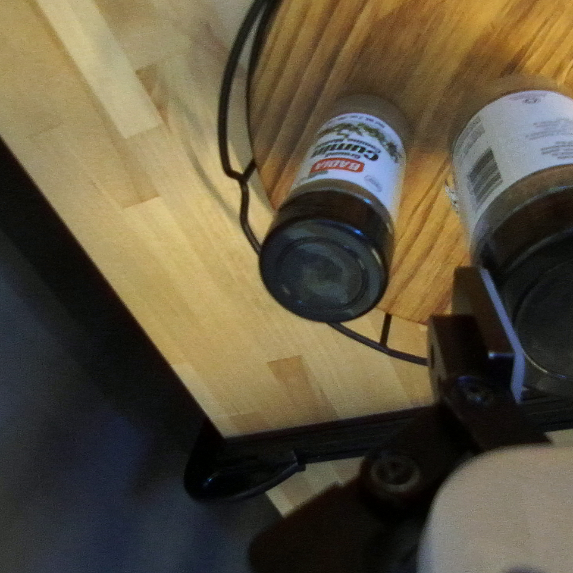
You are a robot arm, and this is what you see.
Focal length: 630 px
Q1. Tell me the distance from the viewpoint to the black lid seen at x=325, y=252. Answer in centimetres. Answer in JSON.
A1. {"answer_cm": 20.2}

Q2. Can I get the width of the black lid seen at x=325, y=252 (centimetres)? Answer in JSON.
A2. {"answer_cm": 4.2}

